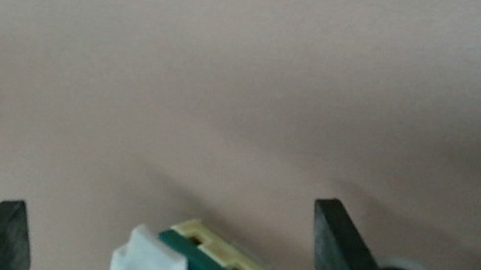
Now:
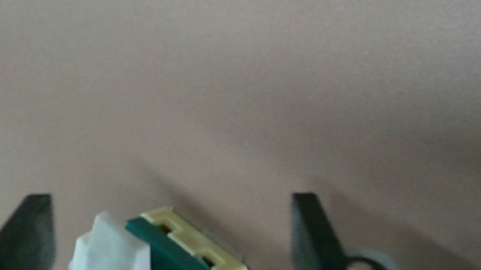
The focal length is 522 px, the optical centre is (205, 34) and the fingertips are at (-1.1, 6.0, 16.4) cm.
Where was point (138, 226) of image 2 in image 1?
[171, 239]
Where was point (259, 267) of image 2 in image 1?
out of view
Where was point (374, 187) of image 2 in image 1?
[396, 192]
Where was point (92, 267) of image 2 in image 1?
out of view
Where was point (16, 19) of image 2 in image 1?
[43, 35]
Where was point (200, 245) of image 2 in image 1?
[230, 256]
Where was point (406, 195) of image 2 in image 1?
[429, 200]
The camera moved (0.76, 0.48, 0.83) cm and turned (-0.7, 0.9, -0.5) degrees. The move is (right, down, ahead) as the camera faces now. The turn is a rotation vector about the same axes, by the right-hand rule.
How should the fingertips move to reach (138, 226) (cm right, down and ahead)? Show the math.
In image 1: (171, 239)
Lens distortion: small
Without the rotation = (171, 239) rotated by (0.7, -0.9, 0.5) degrees = (161, 232)
Parallax in x = 161 - 138 = 23 px
Pixels from centre = 161 - 205 = -44 px
Depth = (focal length * move right - pixels from centre * move ahead) / parallax = (522 * 0.76 - (-44) * 0.83) / 23 = (396.72 - (-36.52)) / 23 = 433.24 / 23 = 18.8 cm
Right of the camera = (x - centre x) * depth / focal length = (138 - 205) * 18.8 / 522 = -2.4 cm
Down from the camera = (y - centre y) * depth / focal length = (226 - 34) * 18.8 / 522 = 6.9 cm
Offset = (right, down, depth) - fingertips = (-2.4, 6.9, 18.8) - (-1.1, 6.0, 16.4) = (-1.3, 0.9, 2.4) cm
If I closed now, would that point be between the fingertips? no
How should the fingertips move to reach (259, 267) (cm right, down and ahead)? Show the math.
In image 1: out of view, so can't triangulate
Estimated depth ~ 19.0 cm
Right of the camera = (x - centre x) * depth / focal length = (259 - 205) * 19.0 / 522 = 2.0 cm
Down from the camera = (y - centre y) * depth / focal length = (267 - 34) * 19.0 / 522 = 8.5 cm
Offset = (right, down, depth) - fingertips = (2.0, 8.5, 19.0) - (-1.1, 6.0, 16.4) = (3.1, 2.5, 2.6) cm
If I closed now, would that point be between the fingertips? no
